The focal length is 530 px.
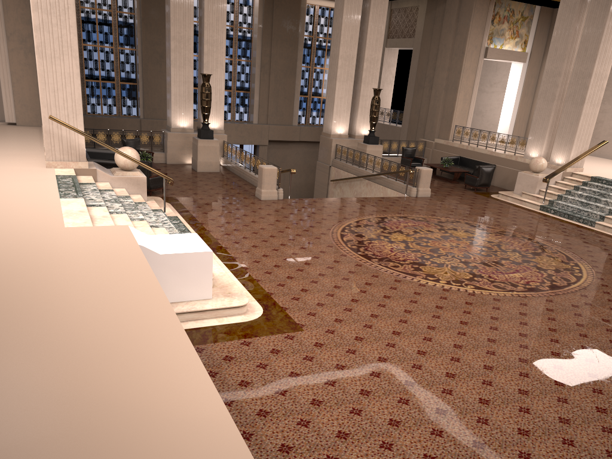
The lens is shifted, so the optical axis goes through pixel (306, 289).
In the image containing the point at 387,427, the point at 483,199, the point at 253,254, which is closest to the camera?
the point at 387,427

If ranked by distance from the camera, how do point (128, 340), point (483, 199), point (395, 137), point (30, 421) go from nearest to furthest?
point (30, 421) < point (128, 340) < point (483, 199) < point (395, 137)

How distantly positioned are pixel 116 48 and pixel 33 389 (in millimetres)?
21963

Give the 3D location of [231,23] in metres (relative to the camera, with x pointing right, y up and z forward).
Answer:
(-3.28, 11.77, 23.22)

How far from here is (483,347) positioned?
668 centimetres

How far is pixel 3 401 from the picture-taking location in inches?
129

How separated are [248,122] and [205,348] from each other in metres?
21.0

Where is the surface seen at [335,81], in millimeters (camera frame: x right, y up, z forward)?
(1046, 7366, 18615)

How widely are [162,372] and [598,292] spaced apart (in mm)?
8000

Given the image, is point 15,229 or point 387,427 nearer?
point 387,427

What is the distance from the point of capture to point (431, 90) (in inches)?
833

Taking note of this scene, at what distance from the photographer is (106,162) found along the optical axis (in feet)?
42.0

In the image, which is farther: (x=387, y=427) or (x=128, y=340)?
(x=387, y=427)

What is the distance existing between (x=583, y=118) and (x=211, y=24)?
11475mm

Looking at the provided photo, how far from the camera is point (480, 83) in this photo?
86.2ft

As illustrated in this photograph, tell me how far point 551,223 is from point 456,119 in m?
8.47

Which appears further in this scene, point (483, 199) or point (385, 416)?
point (483, 199)

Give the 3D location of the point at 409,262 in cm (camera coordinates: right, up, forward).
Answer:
(189, 50, 964)

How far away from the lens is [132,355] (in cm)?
391

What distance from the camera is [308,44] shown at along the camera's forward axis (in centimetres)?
2501

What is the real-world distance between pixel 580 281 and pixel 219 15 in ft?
42.8

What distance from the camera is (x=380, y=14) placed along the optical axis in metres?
18.3

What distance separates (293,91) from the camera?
2489 centimetres
